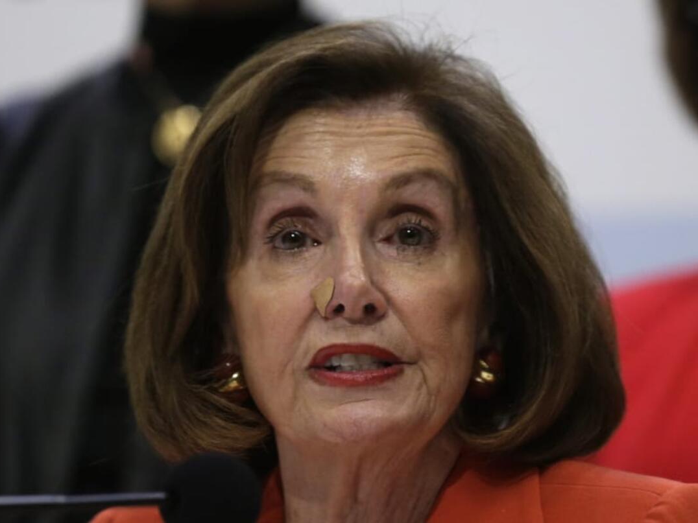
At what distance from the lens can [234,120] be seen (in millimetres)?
5234

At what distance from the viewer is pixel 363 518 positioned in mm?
5176

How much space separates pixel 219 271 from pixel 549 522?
731 mm

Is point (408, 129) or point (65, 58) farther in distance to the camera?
point (65, 58)

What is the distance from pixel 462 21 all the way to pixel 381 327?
2.59 meters

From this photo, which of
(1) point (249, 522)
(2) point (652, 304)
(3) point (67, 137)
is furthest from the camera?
(3) point (67, 137)

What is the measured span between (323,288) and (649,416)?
5.03 feet

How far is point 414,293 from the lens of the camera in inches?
196

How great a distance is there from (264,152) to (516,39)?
2.66 meters

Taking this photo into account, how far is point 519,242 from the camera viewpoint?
17.0 ft

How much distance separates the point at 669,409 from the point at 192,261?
1368mm

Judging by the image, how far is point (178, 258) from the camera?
5339mm

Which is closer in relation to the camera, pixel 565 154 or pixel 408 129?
pixel 408 129

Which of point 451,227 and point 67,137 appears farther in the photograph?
point 67,137

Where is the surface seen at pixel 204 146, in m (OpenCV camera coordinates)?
(-0.23, -0.18, 5.26)

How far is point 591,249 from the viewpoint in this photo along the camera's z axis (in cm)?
545

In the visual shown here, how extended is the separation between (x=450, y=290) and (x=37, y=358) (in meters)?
2.59

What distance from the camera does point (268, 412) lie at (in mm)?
5164

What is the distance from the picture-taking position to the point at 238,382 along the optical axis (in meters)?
5.34

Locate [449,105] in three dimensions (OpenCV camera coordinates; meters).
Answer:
(0.16, -0.24, 5.27)

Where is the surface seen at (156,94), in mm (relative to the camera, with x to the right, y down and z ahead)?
(-457, -396, 8038)

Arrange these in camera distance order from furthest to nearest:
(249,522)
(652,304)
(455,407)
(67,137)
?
(67,137)
(652,304)
(455,407)
(249,522)

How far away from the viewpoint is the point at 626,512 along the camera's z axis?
15.8 ft
